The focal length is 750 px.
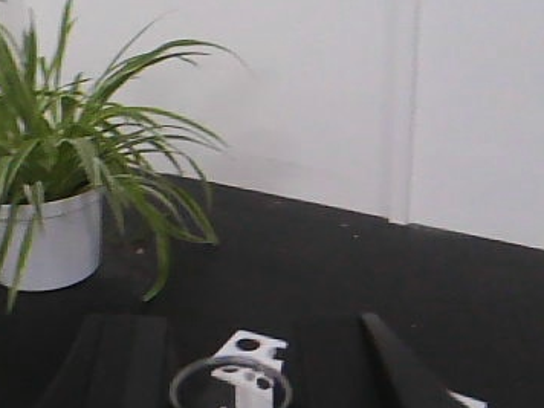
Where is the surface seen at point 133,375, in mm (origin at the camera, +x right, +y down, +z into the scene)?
(-19, 23, 104)

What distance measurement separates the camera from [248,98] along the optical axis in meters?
1.230

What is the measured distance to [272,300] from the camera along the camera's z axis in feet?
3.121

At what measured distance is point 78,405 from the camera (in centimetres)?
9.5

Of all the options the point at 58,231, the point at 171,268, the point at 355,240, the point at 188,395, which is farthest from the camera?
the point at 355,240

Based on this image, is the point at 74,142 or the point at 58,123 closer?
the point at 74,142

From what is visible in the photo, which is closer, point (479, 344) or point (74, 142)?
point (74, 142)

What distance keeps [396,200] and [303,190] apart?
0.160 meters

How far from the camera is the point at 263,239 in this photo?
1.121 meters

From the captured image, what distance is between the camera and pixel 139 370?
105 millimetres

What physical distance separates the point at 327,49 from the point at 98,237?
1.449 feet

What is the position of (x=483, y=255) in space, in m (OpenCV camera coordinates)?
(0.293, 0.072, 1.071)

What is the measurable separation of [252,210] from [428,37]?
385mm

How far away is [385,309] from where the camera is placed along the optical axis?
0.932m

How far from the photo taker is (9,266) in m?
0.948

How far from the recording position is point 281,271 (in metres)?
1.024

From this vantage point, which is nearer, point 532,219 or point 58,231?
point 58,231

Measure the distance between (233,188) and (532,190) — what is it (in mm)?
488

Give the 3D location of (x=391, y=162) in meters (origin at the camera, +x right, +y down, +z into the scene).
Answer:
(0.182, -0.063, 1.154)

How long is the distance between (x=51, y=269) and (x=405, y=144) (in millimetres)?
541

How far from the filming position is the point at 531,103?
1030mm

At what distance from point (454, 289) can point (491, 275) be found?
68mm

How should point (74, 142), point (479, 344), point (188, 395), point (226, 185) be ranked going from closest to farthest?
1. point (188, 395)
2. point (74, 142)
3. point (479, 344)
4. point (226, 185)
